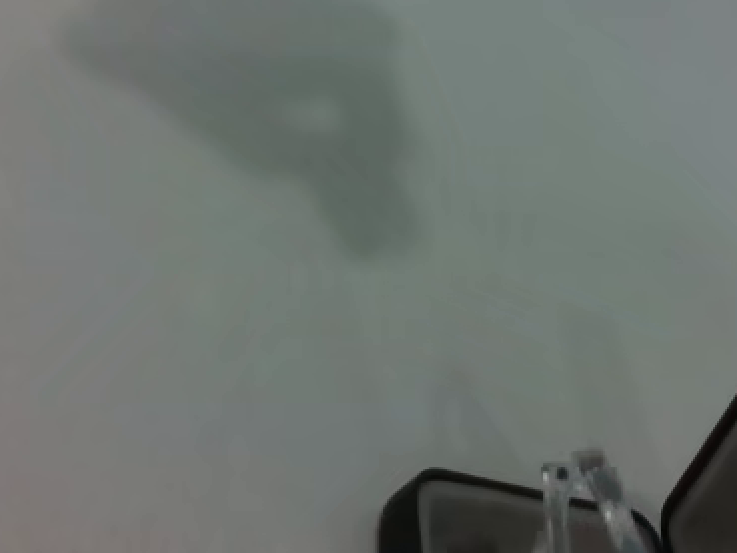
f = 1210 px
[INFO] pixel (45, 421) distance from lens (centimetres): 23.4
[INFO] pixel (45, 421) to pixel (549, 83) dist (centimetres): 20.4
[INFO] pixel (69, 437) observed depth (centimetres): 23.4
